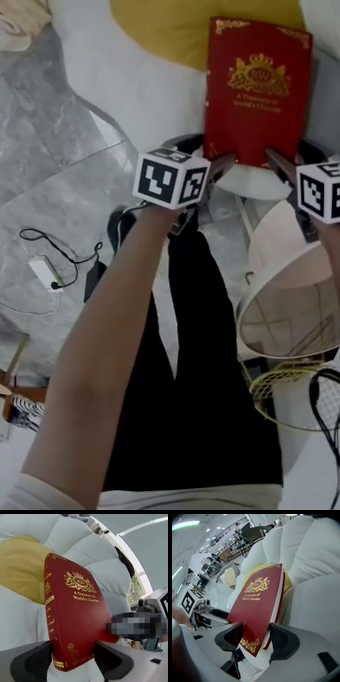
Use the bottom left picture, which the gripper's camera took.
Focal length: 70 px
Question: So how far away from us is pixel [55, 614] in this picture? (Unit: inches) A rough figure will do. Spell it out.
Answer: three inches

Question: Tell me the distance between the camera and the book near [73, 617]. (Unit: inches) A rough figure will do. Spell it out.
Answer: four inches

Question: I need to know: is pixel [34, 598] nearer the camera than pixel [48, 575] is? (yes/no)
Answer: no

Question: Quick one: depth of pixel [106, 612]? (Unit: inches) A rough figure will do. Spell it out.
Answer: six inches

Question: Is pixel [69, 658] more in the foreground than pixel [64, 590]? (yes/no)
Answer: yes

